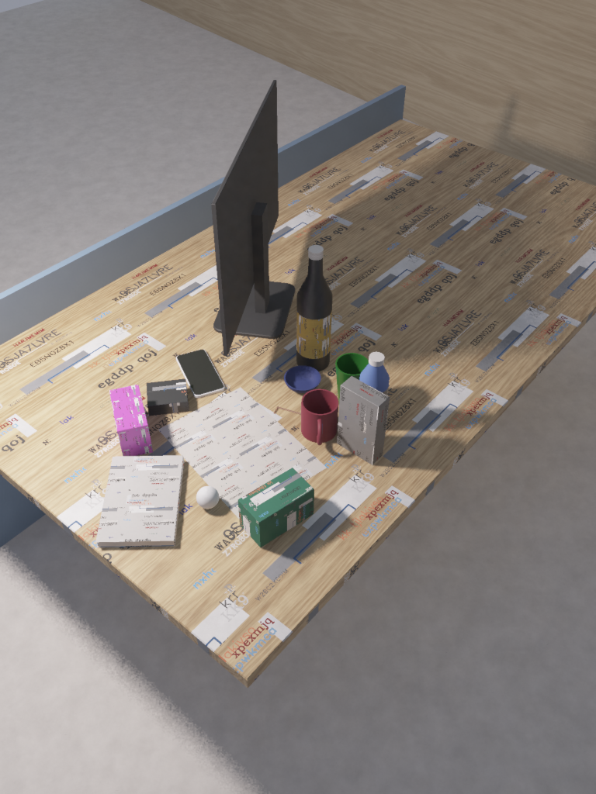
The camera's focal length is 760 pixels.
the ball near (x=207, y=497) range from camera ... 1.4 meters
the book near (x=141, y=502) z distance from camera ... 1.4 meters
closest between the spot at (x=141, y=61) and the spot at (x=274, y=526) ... the spot at (x=274, y=526)
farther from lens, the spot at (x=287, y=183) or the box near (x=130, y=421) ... the spot at (x=287, y=183)
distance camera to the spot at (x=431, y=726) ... 1.7 meters
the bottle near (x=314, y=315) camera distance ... 1.6 meters
